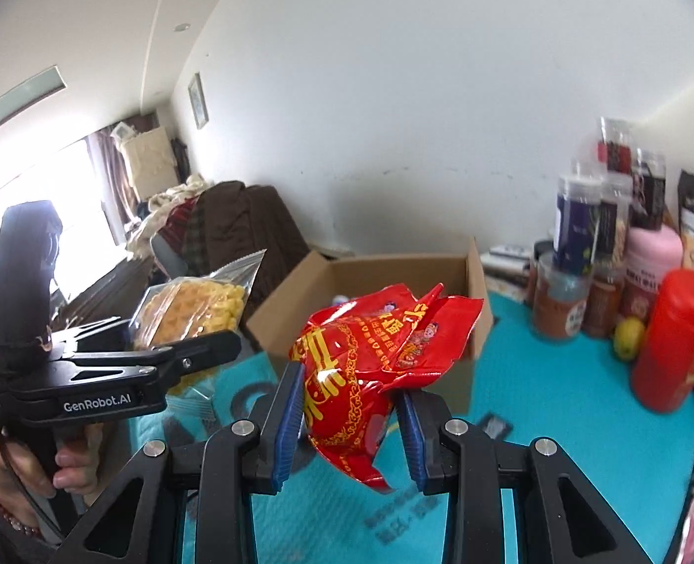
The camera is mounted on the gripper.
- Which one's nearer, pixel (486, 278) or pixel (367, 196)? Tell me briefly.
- Pixel (486, 278), I think.
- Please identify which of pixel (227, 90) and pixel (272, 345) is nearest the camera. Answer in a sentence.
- Pixel (272, 345) is closer.
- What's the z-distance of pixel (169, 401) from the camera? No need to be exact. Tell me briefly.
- Approximately 15in.
